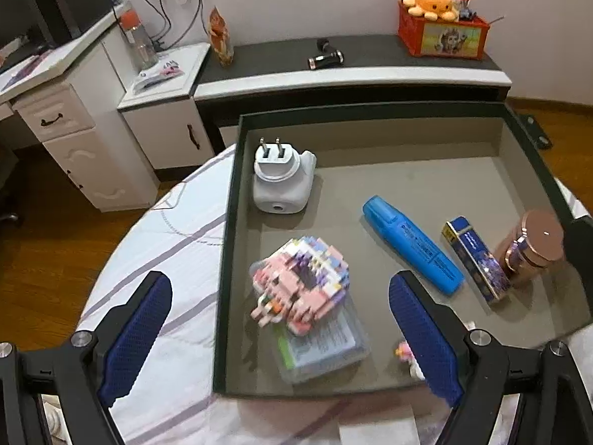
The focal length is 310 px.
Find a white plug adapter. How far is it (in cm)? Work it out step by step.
Pixel: (283, 181)
Opposite edges: (276, 213), (288, 143)
Size in the image = sqrt((288 - 276)**2 + (213 - 143)**2) = 71 px
Actual size ~ 6.0 cm
Depth = focal length * actual size / size in the image = 310 * 6.0 / 71 = 26.2 cm
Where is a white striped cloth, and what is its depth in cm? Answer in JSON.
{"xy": [165, 241], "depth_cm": 27.3}
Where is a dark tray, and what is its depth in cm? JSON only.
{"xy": [230, 241], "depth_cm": 20.9}
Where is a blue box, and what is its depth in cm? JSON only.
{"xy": [476, 261], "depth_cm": 19.8}
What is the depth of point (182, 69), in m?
1.05
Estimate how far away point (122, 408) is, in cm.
17.5
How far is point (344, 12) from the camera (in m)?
1.07
